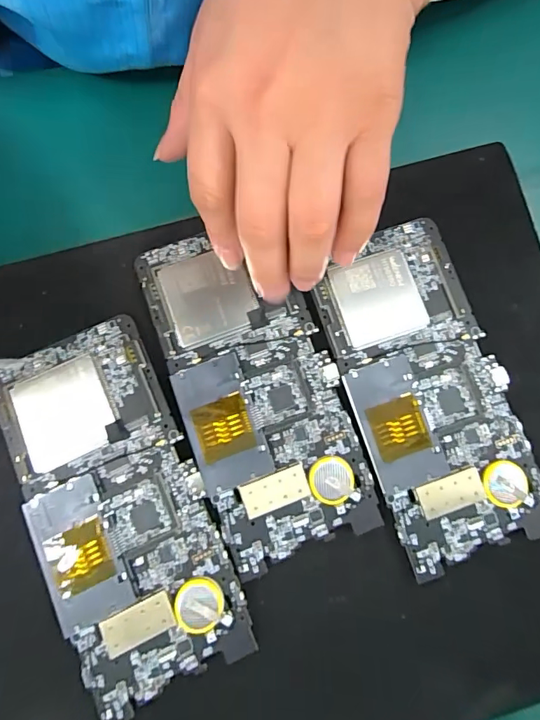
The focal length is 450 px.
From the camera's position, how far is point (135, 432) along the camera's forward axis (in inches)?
8.56

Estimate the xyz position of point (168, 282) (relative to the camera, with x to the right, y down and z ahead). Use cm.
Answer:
(-5.0, -3.9, 21.6)

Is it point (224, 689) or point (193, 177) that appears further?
point (224, 689)

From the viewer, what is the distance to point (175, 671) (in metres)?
0.212

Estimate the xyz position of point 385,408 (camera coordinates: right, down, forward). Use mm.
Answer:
(54, 20, 219)

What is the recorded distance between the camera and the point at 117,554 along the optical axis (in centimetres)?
21.3

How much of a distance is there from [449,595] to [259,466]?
10.2 centimetres

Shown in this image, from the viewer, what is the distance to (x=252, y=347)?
0.722ft

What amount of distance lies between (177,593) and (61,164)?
220 mm

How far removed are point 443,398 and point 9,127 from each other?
0.880 feet

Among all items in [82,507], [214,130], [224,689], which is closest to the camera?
[214,130]

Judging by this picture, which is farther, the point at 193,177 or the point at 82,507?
the point at 82,507

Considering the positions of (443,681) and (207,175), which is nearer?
(207,175)

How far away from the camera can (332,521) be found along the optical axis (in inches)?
8.65

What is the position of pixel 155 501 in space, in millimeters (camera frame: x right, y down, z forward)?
(-52, 61, 216)

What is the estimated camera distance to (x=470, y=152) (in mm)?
230

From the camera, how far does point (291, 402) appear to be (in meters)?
0.220

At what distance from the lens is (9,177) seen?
0.774 ft

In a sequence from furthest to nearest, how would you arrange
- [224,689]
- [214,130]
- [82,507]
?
[224,689]
[82,507]
[214,130]

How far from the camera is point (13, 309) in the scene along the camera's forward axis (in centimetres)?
21.9

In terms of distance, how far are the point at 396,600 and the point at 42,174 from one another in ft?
0.908

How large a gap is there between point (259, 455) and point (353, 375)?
57 mm
